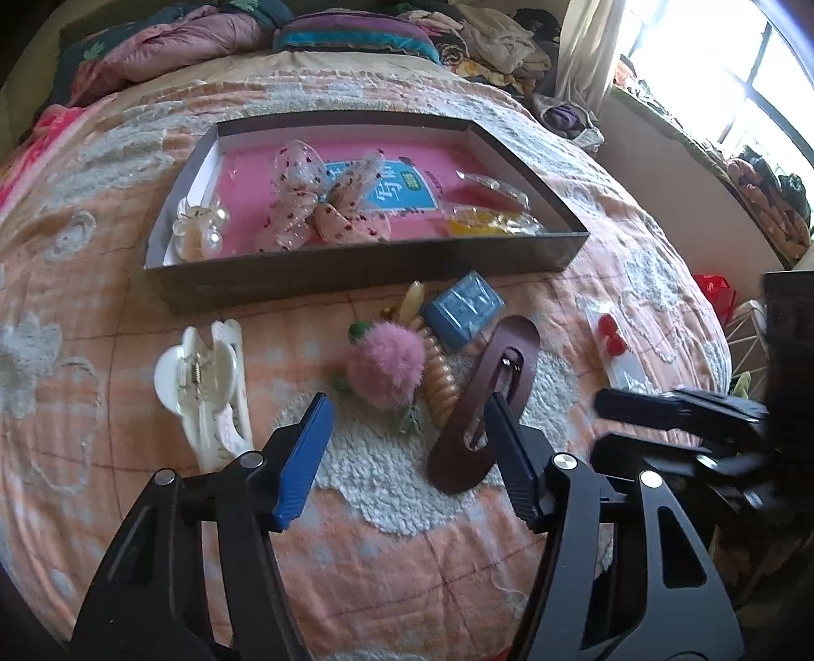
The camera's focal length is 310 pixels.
The estimated depth of the fuzzy pink pompom located at (385,363) from the camera is 134 mm.
The fuzzy pink pompom located at (385,363) is approximately 34 mm in width.
The depth of the long oval brown barrette located at (456,467) is 136 mm.
